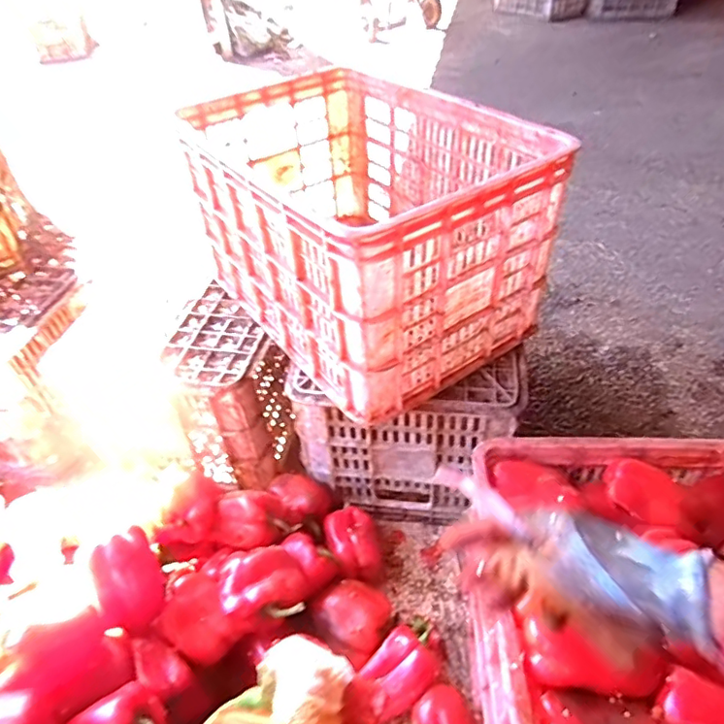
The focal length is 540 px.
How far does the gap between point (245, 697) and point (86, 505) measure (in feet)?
2.20

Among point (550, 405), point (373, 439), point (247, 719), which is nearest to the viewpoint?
point (247, 719)

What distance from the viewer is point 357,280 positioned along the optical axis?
0.56 metres

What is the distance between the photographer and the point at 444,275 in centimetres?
63.0

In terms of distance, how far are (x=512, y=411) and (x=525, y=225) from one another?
0.809 ft

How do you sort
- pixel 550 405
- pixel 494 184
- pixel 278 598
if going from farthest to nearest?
pixel 550 405 > pixel 278 598 > pixel 494 184

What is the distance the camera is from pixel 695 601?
0.30 meters

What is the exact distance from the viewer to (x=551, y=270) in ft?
4.97

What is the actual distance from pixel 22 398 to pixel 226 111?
60.8 cm

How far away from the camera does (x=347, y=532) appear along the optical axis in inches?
33.51

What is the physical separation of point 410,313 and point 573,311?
2.891 feet

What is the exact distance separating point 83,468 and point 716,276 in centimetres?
162.5

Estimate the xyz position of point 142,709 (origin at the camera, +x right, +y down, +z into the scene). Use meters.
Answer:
(-0.236, 0.374, 0.582)

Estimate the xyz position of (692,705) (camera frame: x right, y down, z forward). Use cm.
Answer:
(28.7, 29.8, 47.0)

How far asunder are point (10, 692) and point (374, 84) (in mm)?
968

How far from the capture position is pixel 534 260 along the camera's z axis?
0.72 m

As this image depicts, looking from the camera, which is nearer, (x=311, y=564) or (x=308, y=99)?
(x=311, y=564)

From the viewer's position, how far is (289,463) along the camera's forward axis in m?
1.01

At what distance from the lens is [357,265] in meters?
0.55

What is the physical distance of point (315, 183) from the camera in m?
1.06

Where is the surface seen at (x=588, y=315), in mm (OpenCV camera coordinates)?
(568, -115, 1357)

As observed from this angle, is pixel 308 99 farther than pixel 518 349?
Yes

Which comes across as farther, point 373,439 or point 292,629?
point 373,439
